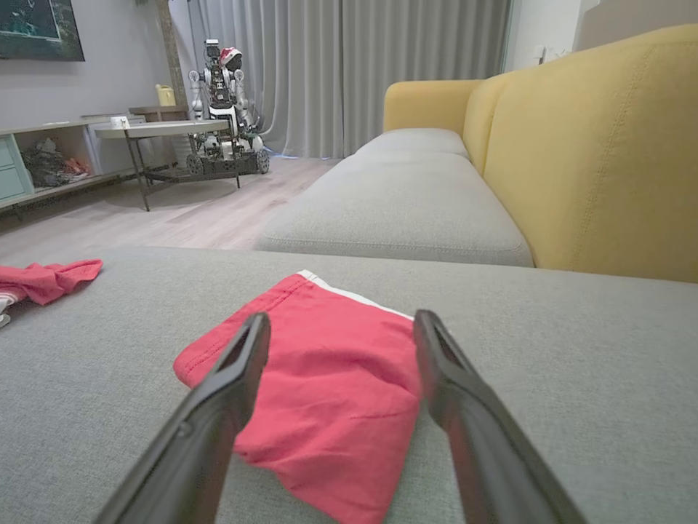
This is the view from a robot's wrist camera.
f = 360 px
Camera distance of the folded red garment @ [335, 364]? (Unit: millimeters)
237 millimeters.

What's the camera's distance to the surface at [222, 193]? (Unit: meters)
2.401 meters.

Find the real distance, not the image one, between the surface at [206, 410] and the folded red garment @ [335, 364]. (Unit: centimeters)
16.6 centimeters.

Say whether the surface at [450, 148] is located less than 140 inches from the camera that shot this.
Yes.

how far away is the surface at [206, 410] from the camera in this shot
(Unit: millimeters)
76 millimeters.

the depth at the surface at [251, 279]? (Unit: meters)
0.440 meters.

